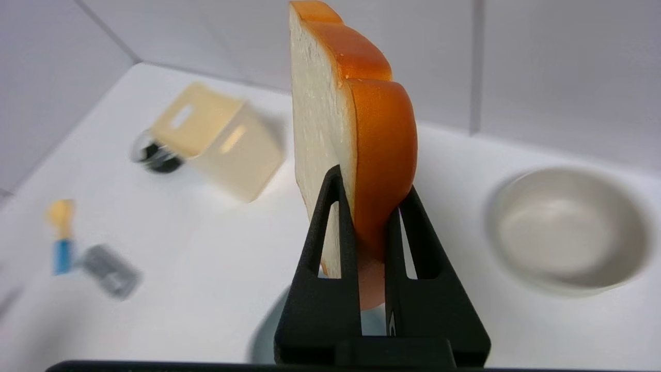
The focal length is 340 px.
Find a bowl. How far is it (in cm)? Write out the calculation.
Location: (568, 232)
Opposite edges: (547, 287), (592, 174)
Size in pixels = √((592 - 547)² + (287 - 174)²) = 122 px
Physical size ≈ 11.4 cm
Distance from the camera = focal length · physical size / size in pixels = 340 · 11.4 / 122 = 31.8 cm
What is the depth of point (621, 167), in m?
0.356
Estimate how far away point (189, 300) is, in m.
0.426
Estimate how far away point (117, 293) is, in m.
0.459
